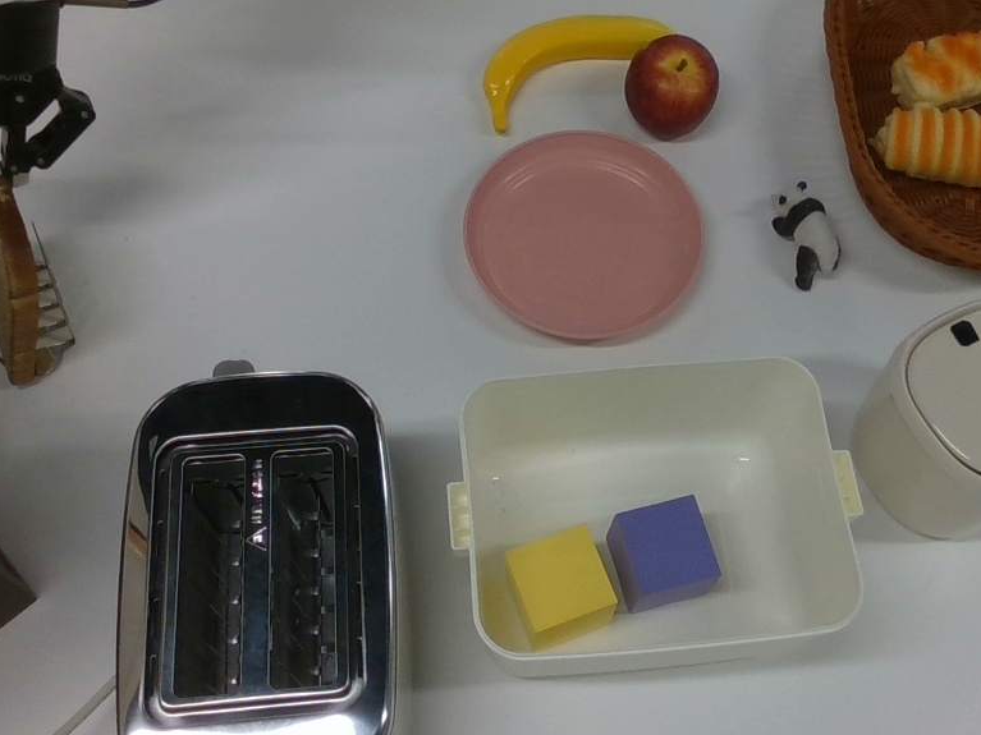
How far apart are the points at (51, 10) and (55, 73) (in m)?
0.06
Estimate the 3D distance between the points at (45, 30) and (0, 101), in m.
0.07
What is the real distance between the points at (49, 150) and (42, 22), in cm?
10.8
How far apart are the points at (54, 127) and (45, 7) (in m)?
0.10
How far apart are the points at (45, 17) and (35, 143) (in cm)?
11.7
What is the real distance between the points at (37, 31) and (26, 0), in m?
0.02
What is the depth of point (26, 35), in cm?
74.2
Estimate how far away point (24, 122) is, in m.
0.80
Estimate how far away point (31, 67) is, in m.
0.76
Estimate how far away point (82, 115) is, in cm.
81.9
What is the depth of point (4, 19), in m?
0.73
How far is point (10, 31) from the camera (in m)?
0.74
